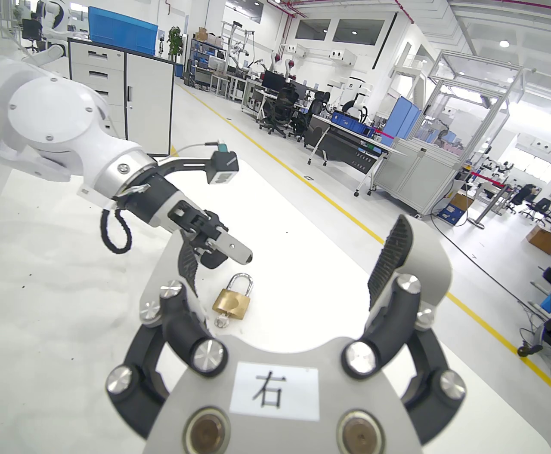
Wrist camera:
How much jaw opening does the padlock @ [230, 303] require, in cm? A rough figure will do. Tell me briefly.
The breadth of the padlock @ [230, 303] is about 4 cm.
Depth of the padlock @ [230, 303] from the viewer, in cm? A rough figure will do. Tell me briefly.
The camera sees the padlock @ [230, 303] at a depth of 29 cm.
